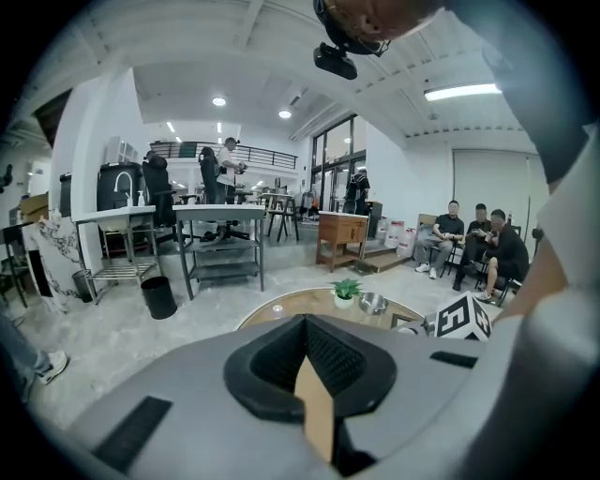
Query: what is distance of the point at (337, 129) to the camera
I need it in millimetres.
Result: I'd say 4766mm.
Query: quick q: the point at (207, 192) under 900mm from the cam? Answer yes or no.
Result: no
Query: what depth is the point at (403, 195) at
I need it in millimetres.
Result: Approximately 2867mm.
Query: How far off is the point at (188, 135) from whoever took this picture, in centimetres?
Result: Roughly 453cm from the viewpoint.
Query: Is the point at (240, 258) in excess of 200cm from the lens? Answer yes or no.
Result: no
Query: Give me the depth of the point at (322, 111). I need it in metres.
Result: Around 4.02m.
